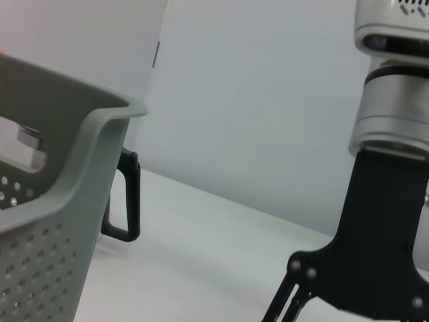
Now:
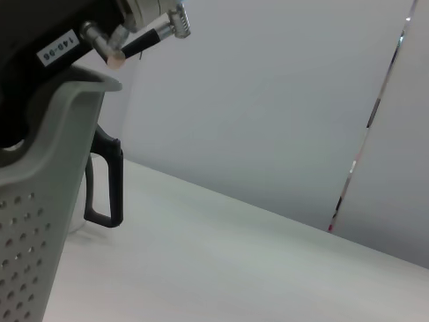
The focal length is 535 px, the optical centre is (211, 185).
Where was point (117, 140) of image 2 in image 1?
[134, 153]
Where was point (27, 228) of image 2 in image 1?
[54, 259]
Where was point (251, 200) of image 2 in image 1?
[266, 208]
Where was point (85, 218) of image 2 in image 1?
[102, 232]
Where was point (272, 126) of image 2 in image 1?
[288, 134]
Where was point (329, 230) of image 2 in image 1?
hidden
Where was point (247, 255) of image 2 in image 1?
[266, 267]
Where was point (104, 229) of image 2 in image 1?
[121, 242]
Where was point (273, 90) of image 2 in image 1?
[289, 97]
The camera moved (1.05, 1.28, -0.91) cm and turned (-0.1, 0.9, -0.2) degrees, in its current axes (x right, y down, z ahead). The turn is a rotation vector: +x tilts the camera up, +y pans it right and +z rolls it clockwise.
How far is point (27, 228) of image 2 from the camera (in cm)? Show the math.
In image 1: (54, 259)
Lens distortion: small
Without the rotation = (54, 259) rotated by (0.1, -0.9, 0.2) degrees = (45, 258)
Disparity in y = 258 - 228 = 30 px
Pixels from centre = 258 - 185 = 73 px
Depth = (focal length * move down - pixels from centre * move ahead) / disparity = (535 * 1.28 - 73 * (-0.91)) / 30 = (684.8 - (-66.43)) / 30 = 751.23 / 30 = 25.0 cm
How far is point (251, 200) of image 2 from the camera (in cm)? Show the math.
In image 1: (266, 208)
Lens distortion: small
Without the rotation = (266, 208) rotated by (0.1, -0.9, 0.2) degrees = (257, 207)
Disparity in y = 207 - 200 = 7 px, too small to triangulate
Estimated depth: about 92.1 cm
